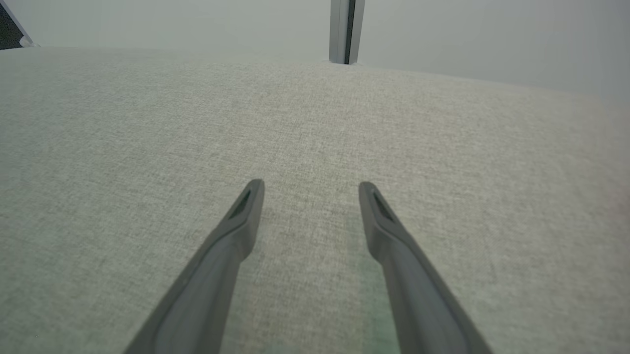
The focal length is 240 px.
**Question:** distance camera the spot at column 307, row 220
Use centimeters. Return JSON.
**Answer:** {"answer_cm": 11.6}

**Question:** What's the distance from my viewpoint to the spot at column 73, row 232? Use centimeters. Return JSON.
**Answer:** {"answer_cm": 11.2}

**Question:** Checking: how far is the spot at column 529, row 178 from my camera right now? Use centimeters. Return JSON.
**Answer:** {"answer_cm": 13.8}

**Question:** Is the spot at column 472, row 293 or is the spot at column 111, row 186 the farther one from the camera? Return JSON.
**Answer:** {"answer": "spot at column 111, row 186"}

